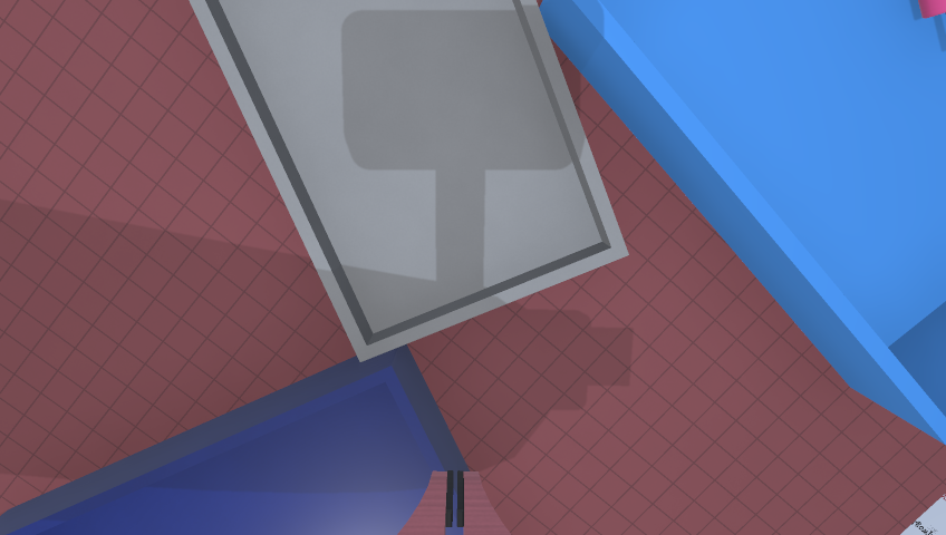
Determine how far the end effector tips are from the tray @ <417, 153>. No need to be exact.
approx. 6 inches

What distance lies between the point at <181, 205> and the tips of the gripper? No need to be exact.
approx. 7 inches

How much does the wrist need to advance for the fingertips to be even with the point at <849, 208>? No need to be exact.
approx. 5 inches

